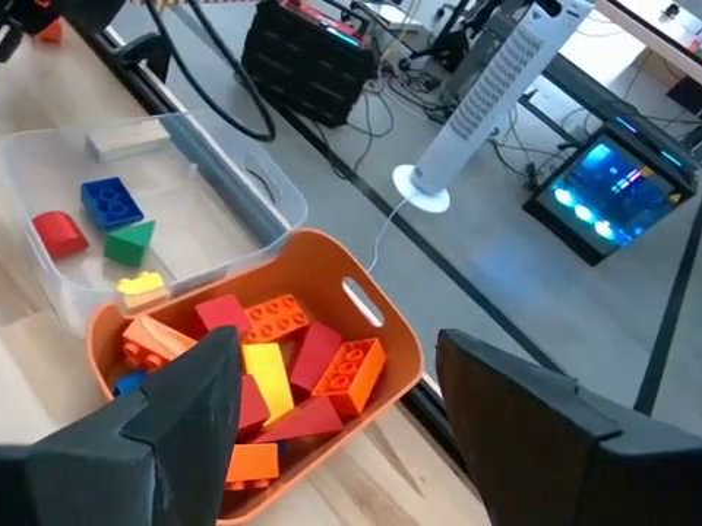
**Fingertips: closer than 500 mm to the orange studded block at pixel (x=275, y=316)?**
Yes

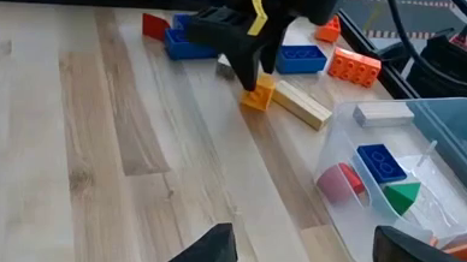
**Fingertips: closer than 500 mm to the blue block at pixel (x=388, y=172)?**
Yes

